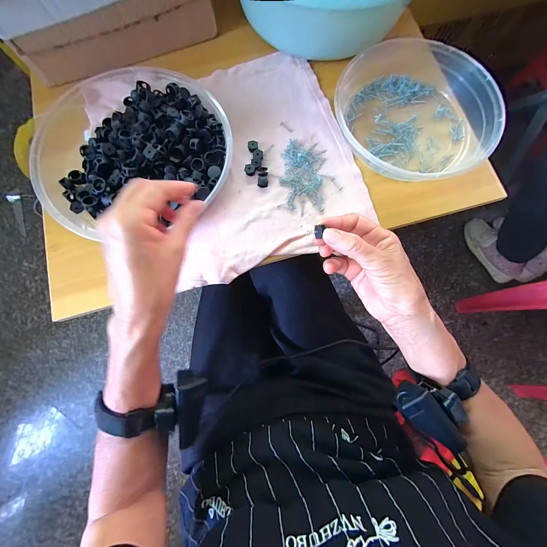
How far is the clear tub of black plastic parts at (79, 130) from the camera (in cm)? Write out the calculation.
Edge pixels: (29, 153), (232, 153)
True span ≈ 26.0 cm
Apparent span = 232 - 29 = 203 px
Focal length ≈ 240 px
Depth = focal length · true span / apparent span = 240 · 26.0 / 203 = 30.7 cm
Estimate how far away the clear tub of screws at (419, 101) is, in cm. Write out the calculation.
Edge pixels: (334, 111), (506, 111)
True span ≈ 23.0 cm
Apparent span = 506 - 334 = 172 px
Depth = focal length · true span / apparent span = 240 · 23.0 / 172 = 32.1 cm
